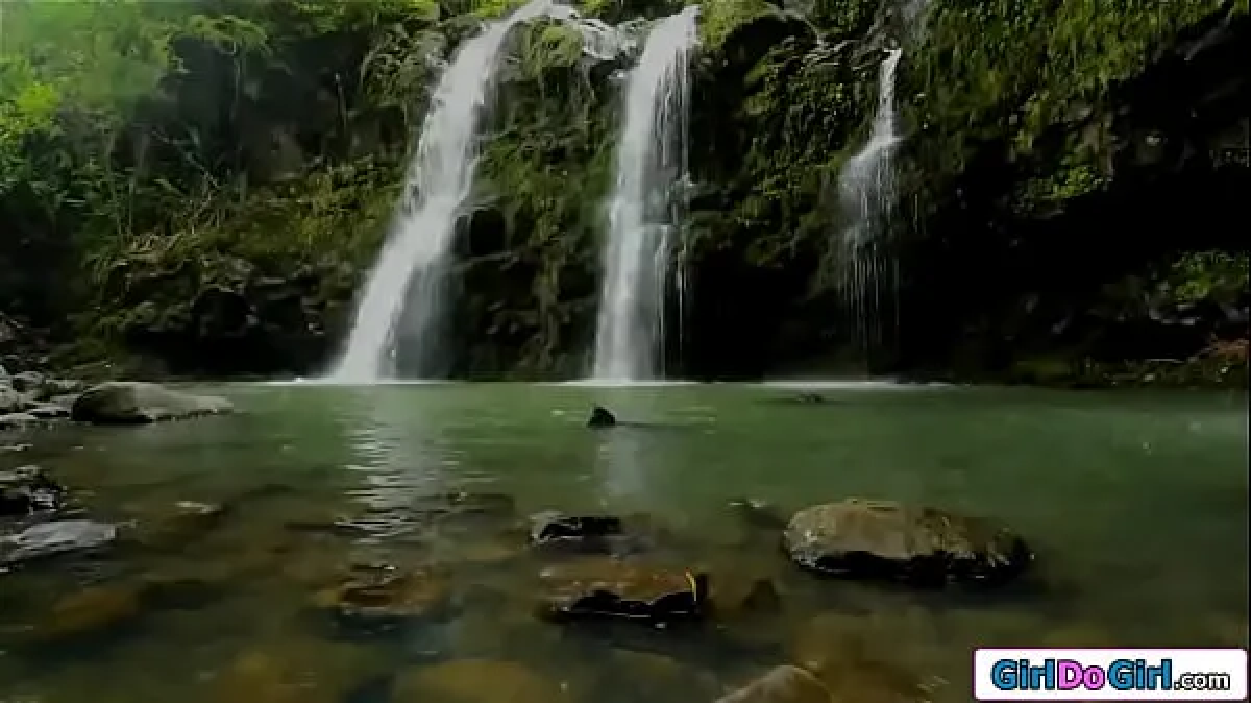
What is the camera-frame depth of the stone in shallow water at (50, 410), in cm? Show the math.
Edge pixels: (25, 413), (69, 409)
Actual size across the view ≈ 29.9 cm
Apparent size = √((69 - 25)² + (413 - 409)²) = 44 px
Focal length ≈ 730 px
Distance = focal length × actual size / apparent size = 730 × 29.9 / 44 = 496.1 cm
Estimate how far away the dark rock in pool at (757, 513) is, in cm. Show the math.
Edge pixels: (728, 506), (786, 520)
Actual size across the view ≈ 29.7 cm
Apparent size = √((786 - 728)² + (520 - 506)²) = 60 px
Distance = focal length × actual size / apparent size = 730 × 29.7 / 60 = 361.4 cm
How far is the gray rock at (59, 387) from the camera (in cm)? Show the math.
Edge pixels: (38, 394), (88, 385)
Actual size across the view ≈ 35.5 cm
Apparent size = √((88 - 38)² + (394 - 385)²) = 51 px
Distance = focal length × actual size / apparent size = 730 × 35.5 / 51 = 508.1 cm
